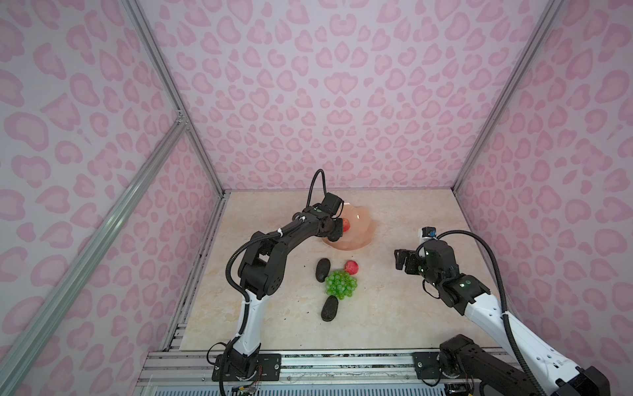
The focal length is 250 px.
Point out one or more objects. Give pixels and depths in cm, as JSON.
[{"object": "green fake grape bunch", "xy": [340, 284], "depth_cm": 86.0}]
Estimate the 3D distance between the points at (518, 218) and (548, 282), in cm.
22.7
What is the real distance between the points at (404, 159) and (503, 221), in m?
0.47
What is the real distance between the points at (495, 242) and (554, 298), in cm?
28.5
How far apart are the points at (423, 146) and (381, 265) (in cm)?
55.6
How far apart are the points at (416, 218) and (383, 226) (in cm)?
16.6
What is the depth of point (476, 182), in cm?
111.9
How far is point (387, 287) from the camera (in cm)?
91.3
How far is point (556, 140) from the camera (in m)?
0.74
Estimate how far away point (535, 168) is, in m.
0.81
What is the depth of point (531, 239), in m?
0.83
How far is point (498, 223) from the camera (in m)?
0.99
